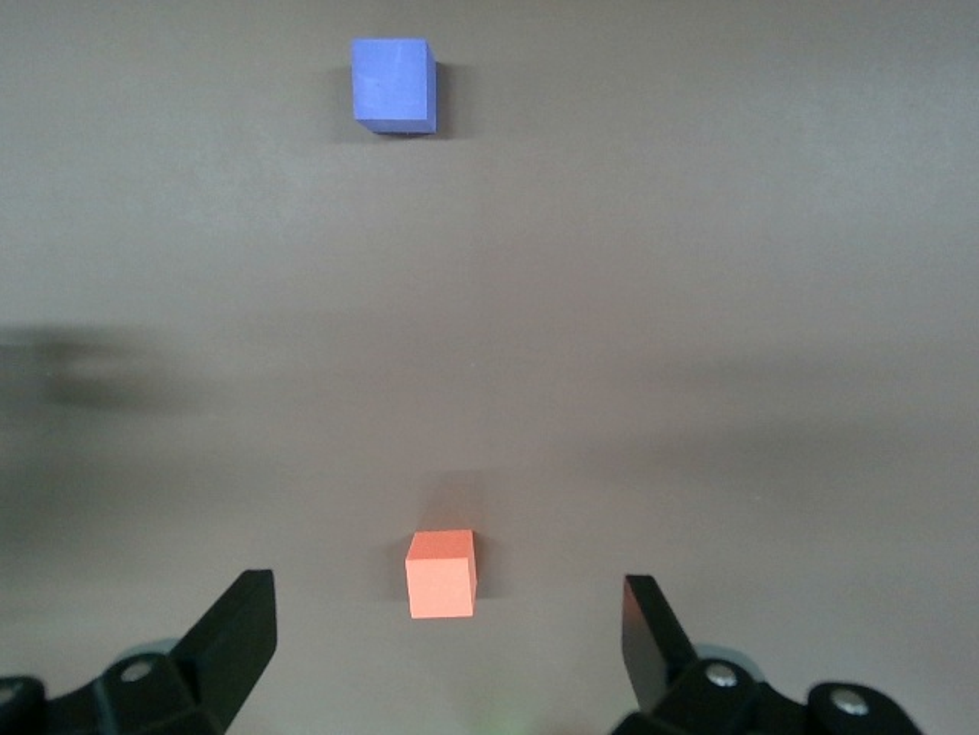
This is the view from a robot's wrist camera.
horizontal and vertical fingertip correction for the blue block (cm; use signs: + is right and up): [-6.5, 25.9]
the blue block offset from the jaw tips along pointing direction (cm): 32.7
